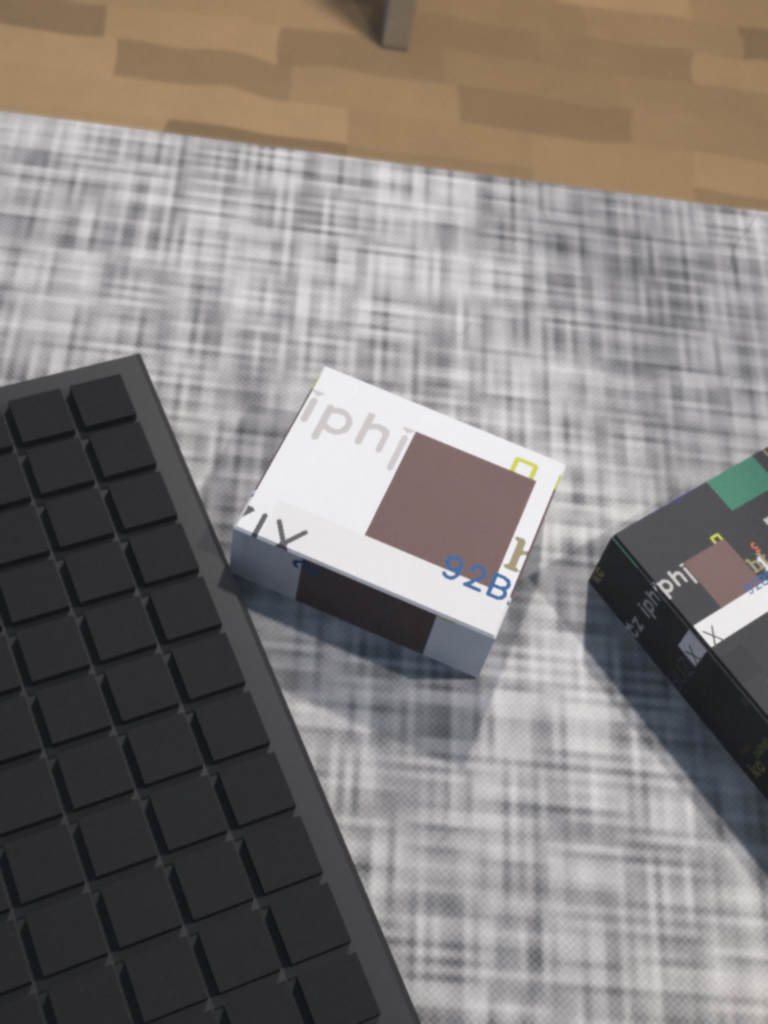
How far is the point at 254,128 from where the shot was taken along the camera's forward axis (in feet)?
5.079

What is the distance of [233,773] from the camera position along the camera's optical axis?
1.239 feet

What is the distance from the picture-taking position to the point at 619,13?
1.740 metres

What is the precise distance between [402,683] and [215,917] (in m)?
0.091

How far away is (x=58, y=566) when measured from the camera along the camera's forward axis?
0.406m

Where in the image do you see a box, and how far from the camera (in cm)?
[395, 520], 41.5 cm

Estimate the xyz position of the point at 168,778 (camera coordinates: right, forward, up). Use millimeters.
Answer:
(-57, 376, -70)

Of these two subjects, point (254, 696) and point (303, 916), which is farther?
point (254, 696)

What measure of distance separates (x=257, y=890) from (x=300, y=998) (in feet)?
0.095

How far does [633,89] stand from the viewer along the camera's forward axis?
166.9 centimetres

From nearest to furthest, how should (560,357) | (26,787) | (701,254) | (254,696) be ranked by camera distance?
(26,787) → (254,696) → (560,357) → (701,254)

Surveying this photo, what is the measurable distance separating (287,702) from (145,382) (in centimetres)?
11.2

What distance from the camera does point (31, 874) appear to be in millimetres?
356

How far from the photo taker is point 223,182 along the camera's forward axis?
514 millimetres

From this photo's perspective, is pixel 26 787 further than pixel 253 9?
No

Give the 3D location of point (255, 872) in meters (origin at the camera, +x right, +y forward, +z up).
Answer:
(-0.033, 0.366, -0.093)

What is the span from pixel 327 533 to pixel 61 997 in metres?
0.143

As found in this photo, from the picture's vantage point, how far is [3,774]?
0.369 m
